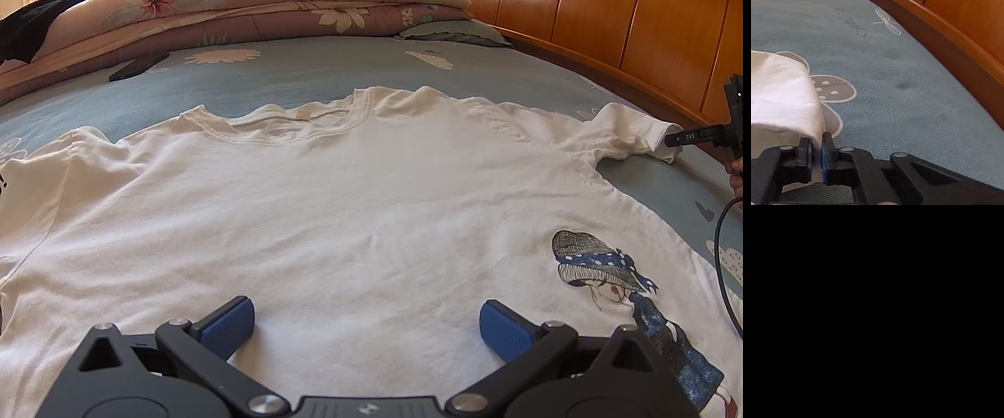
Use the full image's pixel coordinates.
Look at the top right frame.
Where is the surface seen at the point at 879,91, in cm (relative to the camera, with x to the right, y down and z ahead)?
(0.2, -1.3, 29.0)

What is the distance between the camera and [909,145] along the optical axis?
0.763ft

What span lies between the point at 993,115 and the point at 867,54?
0.224 meters

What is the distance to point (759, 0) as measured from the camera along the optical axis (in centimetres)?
38.5

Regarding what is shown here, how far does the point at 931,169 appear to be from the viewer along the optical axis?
87mm

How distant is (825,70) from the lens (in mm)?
285

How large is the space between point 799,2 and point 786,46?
199 millimetres

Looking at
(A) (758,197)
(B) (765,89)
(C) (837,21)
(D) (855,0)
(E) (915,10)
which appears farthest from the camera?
(D) (855,0)

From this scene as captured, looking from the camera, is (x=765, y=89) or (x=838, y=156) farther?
(x=765, y=89)

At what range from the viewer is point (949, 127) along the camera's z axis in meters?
0.284

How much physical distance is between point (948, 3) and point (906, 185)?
45.4cm

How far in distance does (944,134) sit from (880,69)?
0.415 ft

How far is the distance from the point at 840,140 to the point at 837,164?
11.3 cm

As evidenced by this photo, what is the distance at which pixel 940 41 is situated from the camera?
446 mm

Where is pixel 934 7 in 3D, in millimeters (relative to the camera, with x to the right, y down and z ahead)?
(128, -193, 476)

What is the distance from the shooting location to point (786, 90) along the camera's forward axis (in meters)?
0.144

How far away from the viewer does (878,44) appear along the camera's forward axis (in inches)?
15.80

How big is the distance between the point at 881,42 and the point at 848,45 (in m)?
0.078

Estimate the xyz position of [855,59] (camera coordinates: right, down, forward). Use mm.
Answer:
(-31, -59, 332)

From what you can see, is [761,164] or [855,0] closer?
[761,164]

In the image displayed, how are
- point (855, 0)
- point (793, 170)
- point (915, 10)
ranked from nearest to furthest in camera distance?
point (793, 170)
point (915, 10)
point (855, 0)

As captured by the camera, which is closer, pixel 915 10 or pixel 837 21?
pixel 837 21

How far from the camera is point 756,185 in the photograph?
63mm
